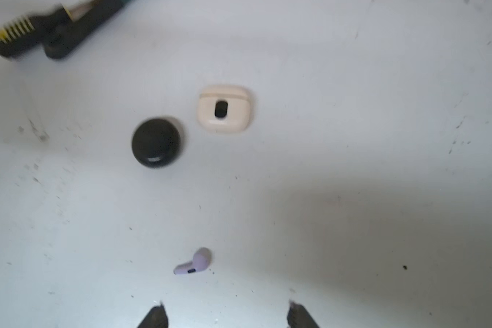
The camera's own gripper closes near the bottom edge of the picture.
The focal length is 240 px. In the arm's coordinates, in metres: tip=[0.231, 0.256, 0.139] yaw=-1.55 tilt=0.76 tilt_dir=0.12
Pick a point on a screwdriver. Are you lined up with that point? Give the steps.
Screwdriver: pixel (59, 29)
Going straight down, the gripper lands at: (237, 283)
Error right in the picture ≈ -0.212 m
Error up in the picture ≈ 0.270 m
Picture right, in the arm's axes = (cos(yaw), sin(yaw)) = (cos(-1.55), sin(-1.55)) = (0.021, -1.000)
Picture up, in the arm's axes = (-sin(yaw), cos(yaw)) = (1.000, 0.021)
Move = error right × picture right + error up × picture up = -0.212 × (0.021, -1.000) + 0.270 × (1.000, 0.021) = (0.266, 0.218) m
New position = tip + move = (0.231, 0.256) + (0.266, 0.218) = (0.497, 0.474) m
Length of the move = √(0.266² + 0.218²) = 0.344 m
Lined up (within 0.02 m)? 0.344 ≥ 0.02, so no
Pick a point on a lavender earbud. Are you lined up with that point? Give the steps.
Lavender earbud: pixel (200, 263)
Going straight down, the gripper lands at: (237, 283)
Error right in the picture ≈ -0.034 m
Error up in the picture ≈ 0.017 m
Picture right, in the arm's axes = (cos(yaw), sin(yaw)) = (cos(-1.55), sin(-1.55)) = (0.021, -1.000)
Picture up, in the arm's axes = (-sin(yaw), cos(yaw)) = (1.000, 0.021)
Move = error right × picture right + error up × picture up = -0.034 × (0.021, -1.000) + 0.017 × (1.000, 0.021) = (0.016, 0.034) m
New position = tip + move = (0.231, 0.256) + (0.016, 0.034) = (0.247, 0.290) m
Length of the move = √(0.016² + 0.034²) = 0.038 m
Lined up (within 0.02 m)? 0.038 ≥ 0.02, so no
